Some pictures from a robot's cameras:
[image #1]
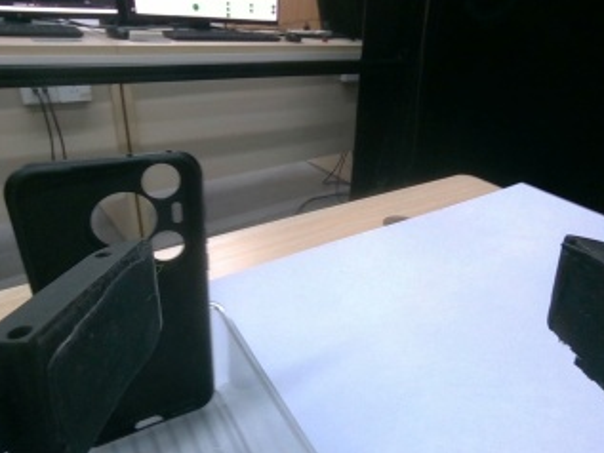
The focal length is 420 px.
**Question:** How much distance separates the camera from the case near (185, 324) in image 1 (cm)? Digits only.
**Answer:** 23.2

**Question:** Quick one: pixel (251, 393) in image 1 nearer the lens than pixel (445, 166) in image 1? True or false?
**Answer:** True

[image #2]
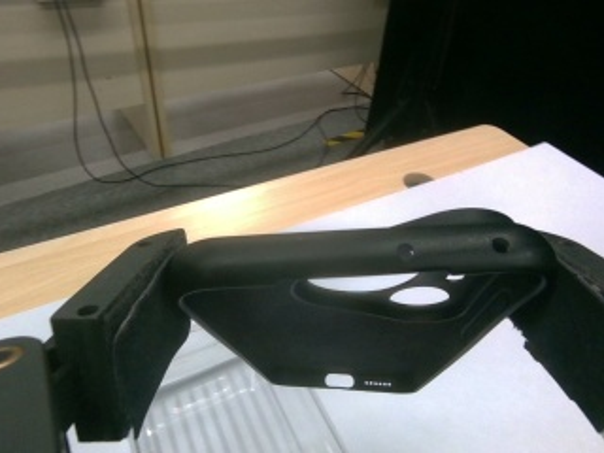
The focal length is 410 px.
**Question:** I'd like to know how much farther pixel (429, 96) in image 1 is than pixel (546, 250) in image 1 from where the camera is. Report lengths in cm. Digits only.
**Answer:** 96.5

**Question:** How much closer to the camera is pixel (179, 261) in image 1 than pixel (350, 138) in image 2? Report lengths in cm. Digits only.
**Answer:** 174.2

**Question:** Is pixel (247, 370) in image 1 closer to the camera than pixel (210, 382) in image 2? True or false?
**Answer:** True

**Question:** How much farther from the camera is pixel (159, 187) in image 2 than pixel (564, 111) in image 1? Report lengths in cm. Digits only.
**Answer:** 53.8

